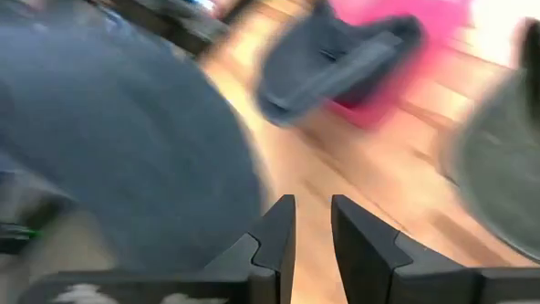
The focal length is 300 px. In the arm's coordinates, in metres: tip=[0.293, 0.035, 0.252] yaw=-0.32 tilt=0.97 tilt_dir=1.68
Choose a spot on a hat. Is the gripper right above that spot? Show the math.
Hat: at (325, 48)
Where the gripper would land: (431, 280)
Offset right in the picture ≈ -0.072 m
Offset up in the picture ≈ 0.320 m
Picture right, in the arm's axes = (cos(yaw), sin(yaw)) = (cos(-0.32), sin(-0.32)) = (0.949, -0.315)
Picture up, in the arm's axes = (-sin(yaw), cos(yaw)) = (0.315, 0.949)
Move = offset right * picture right + offset up * picture up = -0.072 * (0.949, -0.315) + 0.320 * (0.315, 0.949) = (0.032, 0.326) m
Target = tip + move = (0.293, 0.035) + (0.032, 0.326) = (0.325, 0.361) m
Distance to move = sqrt(0.032^2 + 0.326^2) = 0.328 m
Lined up (within 0.02 m)? 0.328 >= 0.02, so no
